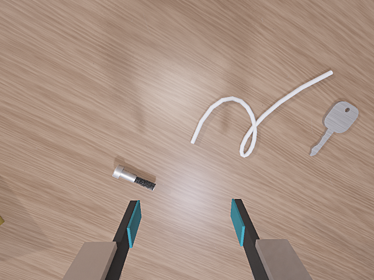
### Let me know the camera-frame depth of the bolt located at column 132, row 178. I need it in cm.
About 17.3 cm

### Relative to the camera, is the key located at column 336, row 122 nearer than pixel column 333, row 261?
Yes

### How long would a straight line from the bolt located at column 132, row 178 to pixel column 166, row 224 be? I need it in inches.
About 2.8 in

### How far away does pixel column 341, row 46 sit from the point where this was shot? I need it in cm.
About 14.6 cm

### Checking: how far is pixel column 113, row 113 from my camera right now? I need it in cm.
About 16.3 cm

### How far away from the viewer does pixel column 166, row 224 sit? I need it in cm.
About 20.4 cm

